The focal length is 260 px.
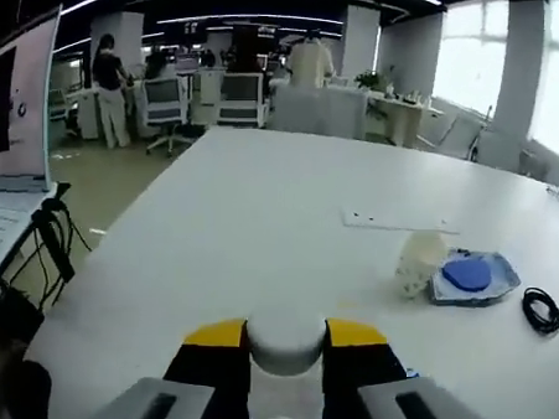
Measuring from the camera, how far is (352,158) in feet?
2.718

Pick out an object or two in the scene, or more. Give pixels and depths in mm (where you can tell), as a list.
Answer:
- white cap (286, 347): 91 mm
- flat clear strip (396, 218)
- white table (253, 196): 569 mm

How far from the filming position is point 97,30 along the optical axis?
3.342 m

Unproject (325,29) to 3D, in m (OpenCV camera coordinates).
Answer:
(1.017, -4.099, 4.867)

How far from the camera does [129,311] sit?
0.292 meters

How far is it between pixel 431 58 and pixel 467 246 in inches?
186.48

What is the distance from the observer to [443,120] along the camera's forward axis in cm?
278.9

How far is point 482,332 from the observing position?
0.898 feet

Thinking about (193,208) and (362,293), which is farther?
(193,208)

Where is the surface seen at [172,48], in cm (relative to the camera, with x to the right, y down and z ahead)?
(-146.2, -216.0, 284.7)

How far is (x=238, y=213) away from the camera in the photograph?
0.511m

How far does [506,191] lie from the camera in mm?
749

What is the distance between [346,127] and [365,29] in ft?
16.767

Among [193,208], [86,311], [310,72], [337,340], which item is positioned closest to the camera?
[337,340]

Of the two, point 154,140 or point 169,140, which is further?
point 154,140

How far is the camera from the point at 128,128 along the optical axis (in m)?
3.061

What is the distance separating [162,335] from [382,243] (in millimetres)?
392

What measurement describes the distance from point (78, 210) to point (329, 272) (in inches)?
89.98
